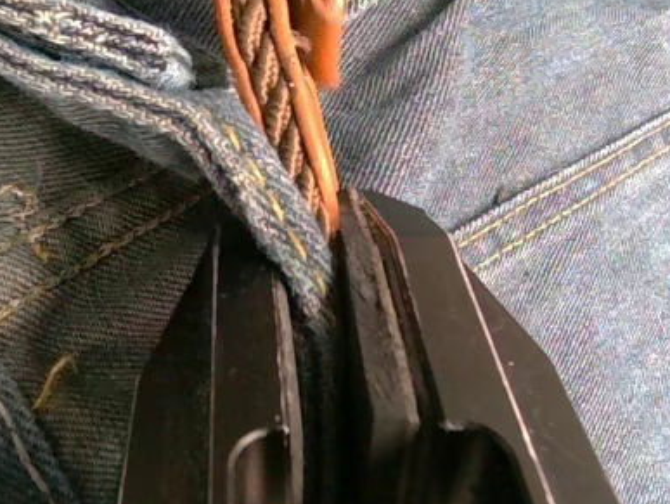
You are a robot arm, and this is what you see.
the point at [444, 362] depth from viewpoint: 66 mm
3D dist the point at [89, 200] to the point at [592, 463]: 71 mm
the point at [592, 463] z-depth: 63 mm
